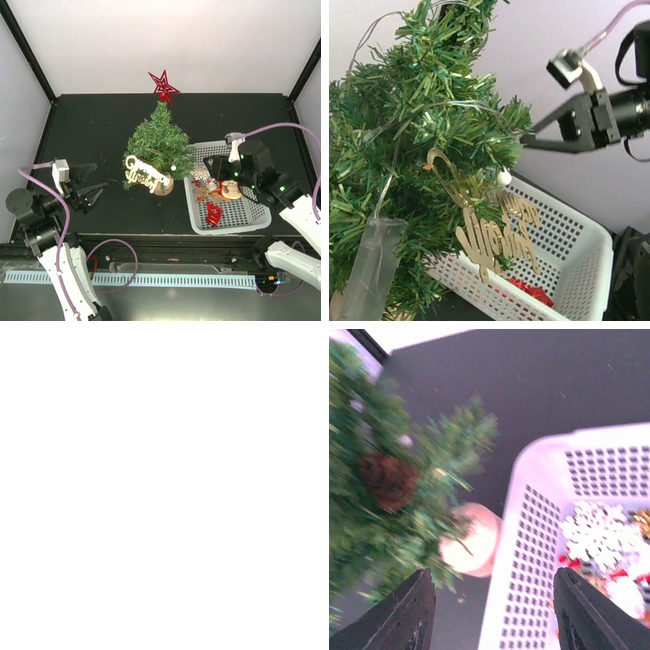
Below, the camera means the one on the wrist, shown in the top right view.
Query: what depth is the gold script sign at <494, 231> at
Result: 21.8 cm
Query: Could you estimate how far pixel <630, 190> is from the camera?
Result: 85.1 cm
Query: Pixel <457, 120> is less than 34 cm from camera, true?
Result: yes
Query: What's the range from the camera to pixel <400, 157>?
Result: 25.3 cm
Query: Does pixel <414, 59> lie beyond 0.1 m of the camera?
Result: yes
